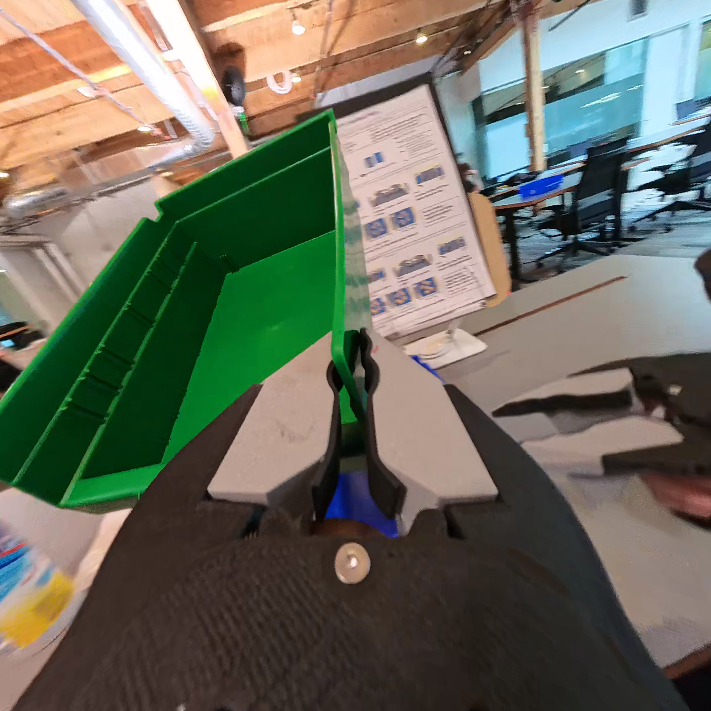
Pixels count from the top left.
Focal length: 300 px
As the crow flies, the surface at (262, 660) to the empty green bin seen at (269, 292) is 30 cm.
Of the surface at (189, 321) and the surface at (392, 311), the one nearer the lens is the surface at (189, 321).
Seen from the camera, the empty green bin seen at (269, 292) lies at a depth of 31 cm.
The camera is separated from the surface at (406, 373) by 10 cm.
